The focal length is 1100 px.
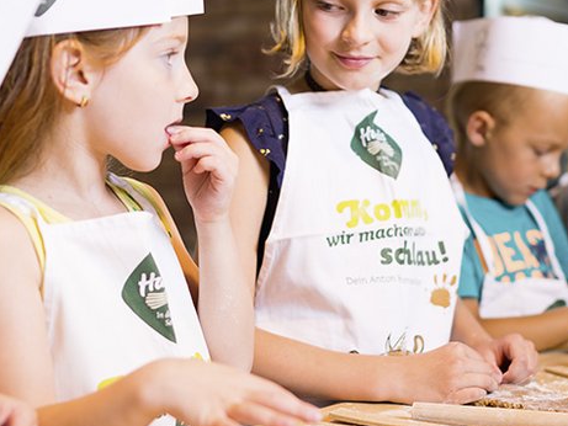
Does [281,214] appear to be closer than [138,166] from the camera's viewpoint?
No

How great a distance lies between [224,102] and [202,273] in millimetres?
4312

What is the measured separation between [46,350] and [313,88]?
802 mm

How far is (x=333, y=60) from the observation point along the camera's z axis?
177 cm

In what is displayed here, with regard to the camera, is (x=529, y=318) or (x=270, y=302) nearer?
(x=270, y=302)

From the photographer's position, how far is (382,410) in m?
1.42

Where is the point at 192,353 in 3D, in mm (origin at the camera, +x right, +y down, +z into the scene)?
(-118, 184, 1448)

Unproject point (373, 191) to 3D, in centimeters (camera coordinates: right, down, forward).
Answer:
(15, -4, 181)

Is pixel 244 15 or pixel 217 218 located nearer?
pixel 217 218

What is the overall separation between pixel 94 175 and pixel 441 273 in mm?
687

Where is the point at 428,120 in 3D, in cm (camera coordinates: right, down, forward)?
(26, -17, 201)

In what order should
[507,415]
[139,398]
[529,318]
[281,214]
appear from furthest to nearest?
1. [529,318]
2. [281,214]
3. [507,415]
4. [139,398]

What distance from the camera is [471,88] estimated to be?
7.94 ft

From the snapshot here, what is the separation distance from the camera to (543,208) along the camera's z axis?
8.43 feet

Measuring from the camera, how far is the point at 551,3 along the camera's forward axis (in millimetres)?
5317

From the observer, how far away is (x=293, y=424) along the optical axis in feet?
3.22

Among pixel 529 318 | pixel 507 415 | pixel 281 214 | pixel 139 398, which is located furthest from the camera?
pixel 529 318

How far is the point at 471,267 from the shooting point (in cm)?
222

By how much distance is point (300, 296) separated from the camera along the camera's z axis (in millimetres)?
1742

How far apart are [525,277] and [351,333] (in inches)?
27.9

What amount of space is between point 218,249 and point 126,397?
456 millimetres

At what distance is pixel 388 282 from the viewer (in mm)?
1777

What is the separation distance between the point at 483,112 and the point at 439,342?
0.66 m
